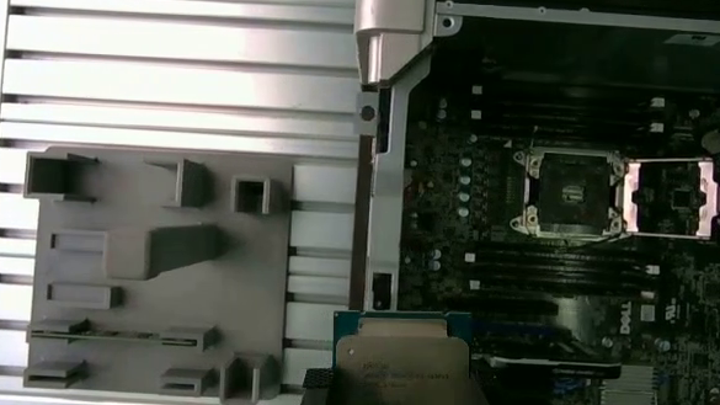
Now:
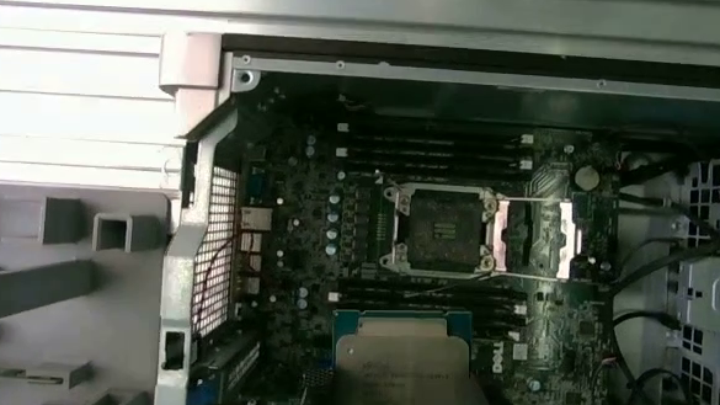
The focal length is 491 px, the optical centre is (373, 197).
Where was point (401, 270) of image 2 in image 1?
[531, 232]
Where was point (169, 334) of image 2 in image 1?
[376, 275]
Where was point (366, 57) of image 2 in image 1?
[566, 3]
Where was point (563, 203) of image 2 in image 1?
[702, 162]
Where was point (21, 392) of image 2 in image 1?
[153, 354]
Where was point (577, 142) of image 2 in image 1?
[702, 107]
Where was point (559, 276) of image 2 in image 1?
[699, 234]
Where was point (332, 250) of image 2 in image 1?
[465, 212]
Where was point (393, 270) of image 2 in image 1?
[523, 232]
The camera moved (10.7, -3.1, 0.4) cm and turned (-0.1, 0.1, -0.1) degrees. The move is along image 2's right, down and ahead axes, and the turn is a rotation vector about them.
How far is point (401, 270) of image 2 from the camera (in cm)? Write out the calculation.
In image 1: (531, 232)
Lens distortion: small
With the camera's turn undone = (531, 232) rotated by (0.1, -0.1, 0.1) degrees = (530, 231)
Parallax in x = 530 - 401 = 129 px
Pixels from centre = 530 - 373 = 157 px
Depth = (focal length × move right - pixels from centre × move ahead) / parallax = (491 × 10.7 - 157 × 0.4) / 129 = (5253.7 - 62.8) / 129 = 5190.9 / 129 = 40.2 cm
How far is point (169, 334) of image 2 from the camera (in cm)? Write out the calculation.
In image 1: (376, 275)
Lens distortion: small
With the camera's turn undone = (376, 275) rotated by (0.1, -0.1, 0.1) degrees = (375, 274)
Parallax in x = 375 - 169 = 206 px
Pixels from centre = 375 - 373 = 2 px
Depth = (focal length × move right - pixels from centre × move ahead) / parallax = (491 × 10.7 - 2 × 0.4) / 206 = (5253.7 - 0.8) / 206 = 5252.9 / 206 = 25.5 cm
